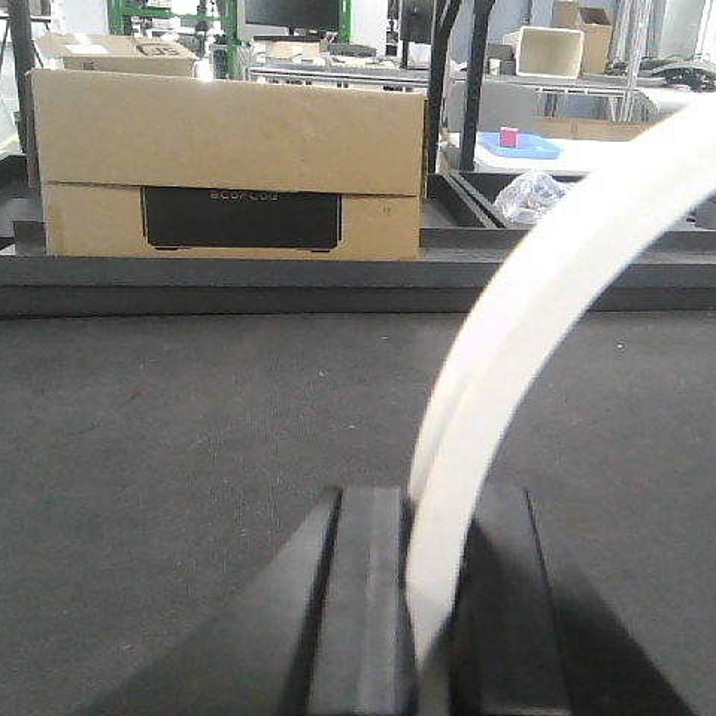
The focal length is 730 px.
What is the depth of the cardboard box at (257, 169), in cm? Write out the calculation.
Actual span ≈ 44.2 cm
Edges: (40, 162), (419, 175)
Span in pixels = √((419 − 40)² + (175 − 162)²) = 379 px
Depth = focal length × actual span / span in pixels = 730 × 44.2 / 379 = 85.1 cm
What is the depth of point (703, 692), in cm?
47.9
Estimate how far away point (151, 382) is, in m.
0.784
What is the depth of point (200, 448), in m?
0.681
